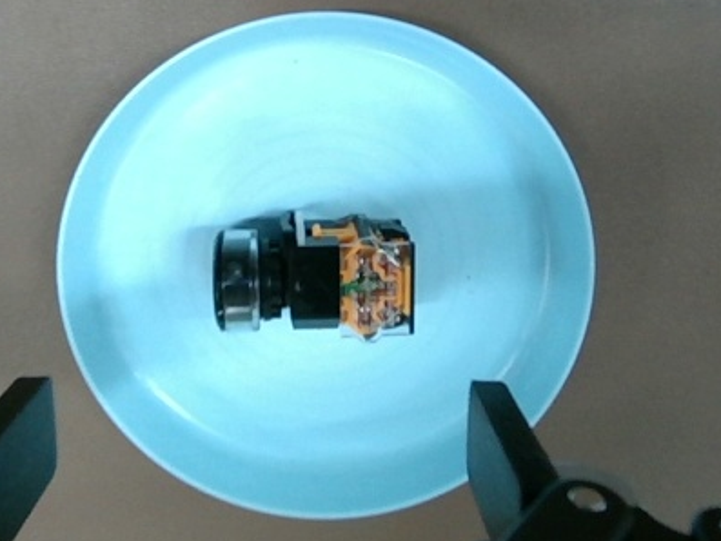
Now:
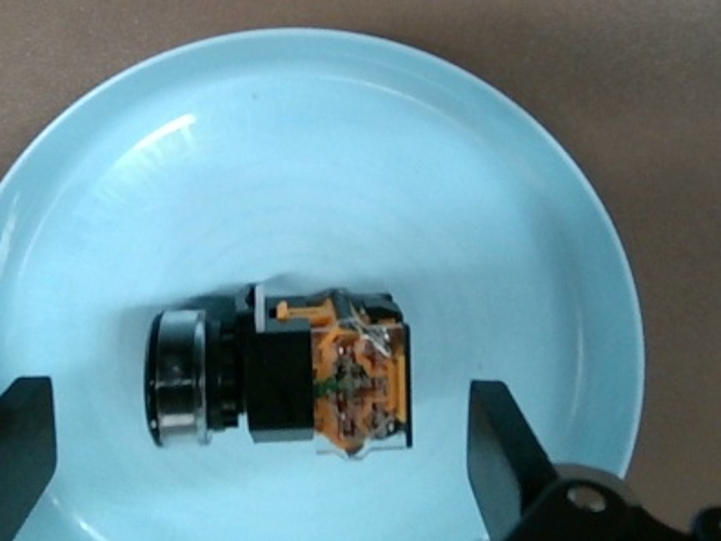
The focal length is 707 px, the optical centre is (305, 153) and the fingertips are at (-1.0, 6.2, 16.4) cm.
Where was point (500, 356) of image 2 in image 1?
[484, 268]
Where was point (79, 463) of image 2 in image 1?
[155, 346]
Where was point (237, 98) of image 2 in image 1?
[277, 65]
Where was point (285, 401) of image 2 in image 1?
[318, 298]
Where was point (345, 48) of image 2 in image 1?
[363, 25]
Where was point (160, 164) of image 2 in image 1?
[218, 116]
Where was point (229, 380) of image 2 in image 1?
[277, 281]
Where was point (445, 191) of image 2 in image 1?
[444, 137]
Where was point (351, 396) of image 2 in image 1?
[368, 295]
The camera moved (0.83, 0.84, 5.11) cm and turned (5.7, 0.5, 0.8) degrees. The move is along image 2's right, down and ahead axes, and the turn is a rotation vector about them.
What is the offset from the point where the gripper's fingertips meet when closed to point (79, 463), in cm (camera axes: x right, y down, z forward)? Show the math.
Match in image 1: (155, 346)
Lens distortion: small
With the camera's turn undone = (155, 346) rotated by (-5.7, -0.5, -0.8) degrees = (147, 427)
Disparity in x = 147 - 79 = 68 px
Pixels from centre = 147 - 305 = -158 px
Depth = (focal length * move right - pixels from centre * move ahead) / disparity = (707 * 0.83 - (-158) * 5.11) / 68 = (586.81 - (-807.38)) / 68 = 1394.19 / 68 = 20.5 cm
Right of the camera: about -6.6 cm
Down from the camera: about 9.1 cm
From the fingertips = (right, down, depth) - fingertips = (-6.6, 9.1, 20.5) - (-1.0, 6.2, 16.4) = (-5.6, 2.9, 4.1) cm
Between the fingers? no
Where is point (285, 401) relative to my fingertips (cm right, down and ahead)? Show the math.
Match in image 1: (318, 298)
Lens distortion: small
With the camera's turn undone = (318, 298) rotated by (-5.7, -0.5, -0.8) degrees = (315, 373)
Disparity in x = 315 - 285 = 30 px
Pixels from centre = 315 - 305 = 10 px
Depth = (focal length * move right - pixels from centre * move ahead) / disparity = (707 * 0.83 - 10 * 5.11) / 30 = (586.81 - 51.1) / 30 = 535.71 / 30 = 17.9 cm
Right of the camera = (x - centre x) * depth / focal length = (285 - 305) * 17.9 / 707 = -0.5 cm
Down from the camera = (y - centre y) * depth / focal length = (401 - 153) * 17.9 / 707 = 6.3 cm
From the fingertips = (right, down, depth) - fingertips = (-0.5, 6.3, 17.9) - (-1.0, 6.2, 16.4) = (0.5, 0.1, 1.5) cm
Between the fingers? maybe
